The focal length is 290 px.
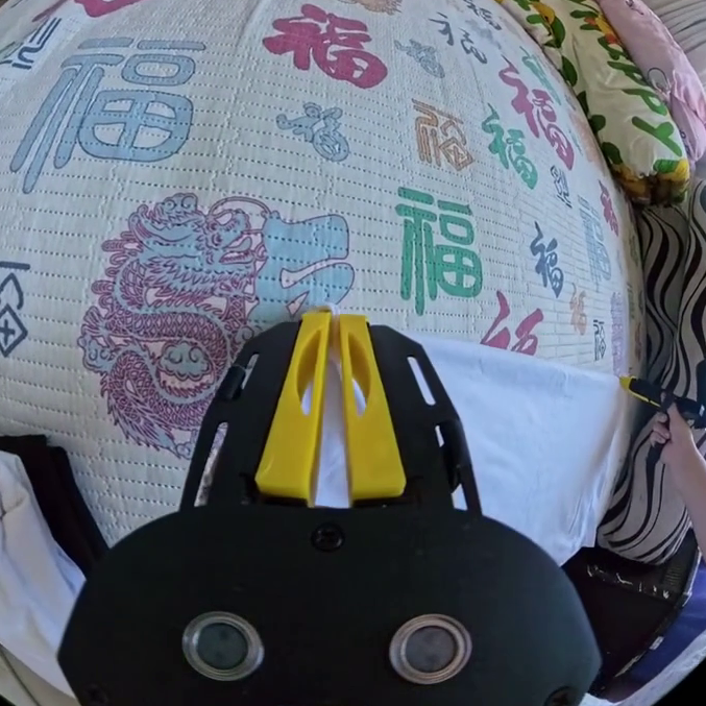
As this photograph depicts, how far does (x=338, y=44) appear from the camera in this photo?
211 mm

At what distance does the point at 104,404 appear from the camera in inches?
6.14

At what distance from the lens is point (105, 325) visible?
0.504ft

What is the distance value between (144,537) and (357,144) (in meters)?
0.295

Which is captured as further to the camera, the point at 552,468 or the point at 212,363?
the point at 552,468

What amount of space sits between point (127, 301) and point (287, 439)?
0.168 meters

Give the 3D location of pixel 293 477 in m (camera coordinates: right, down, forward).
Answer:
(-0.014, 0.030, 0.067)

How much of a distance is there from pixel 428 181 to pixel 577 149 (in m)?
0.580

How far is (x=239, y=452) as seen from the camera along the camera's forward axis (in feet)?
0.229

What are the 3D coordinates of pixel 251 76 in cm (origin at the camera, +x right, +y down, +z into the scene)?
(-9.1, -24.8, 17.9)

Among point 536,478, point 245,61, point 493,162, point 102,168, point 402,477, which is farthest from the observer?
point 536,478

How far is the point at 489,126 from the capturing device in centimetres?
30.2

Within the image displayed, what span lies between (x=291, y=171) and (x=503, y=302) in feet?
0.840

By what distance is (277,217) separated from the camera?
7.84 inches

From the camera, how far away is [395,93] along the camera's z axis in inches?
9.52

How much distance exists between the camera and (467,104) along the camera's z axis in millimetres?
287

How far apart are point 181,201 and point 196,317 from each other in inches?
3.42

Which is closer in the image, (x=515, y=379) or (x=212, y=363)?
(x=212, y=363)

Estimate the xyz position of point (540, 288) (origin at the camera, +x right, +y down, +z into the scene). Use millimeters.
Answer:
(247, -76, 334)

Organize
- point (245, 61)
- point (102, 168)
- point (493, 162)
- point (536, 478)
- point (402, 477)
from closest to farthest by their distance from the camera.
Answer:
point (402, 477)
point (102, 168)
point (245, 61)
point (493, 162)
point (536, 478)

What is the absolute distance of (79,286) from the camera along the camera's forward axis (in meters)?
0.143

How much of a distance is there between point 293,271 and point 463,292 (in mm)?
169

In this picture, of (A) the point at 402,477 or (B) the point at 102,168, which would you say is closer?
(A) the point at 402,477
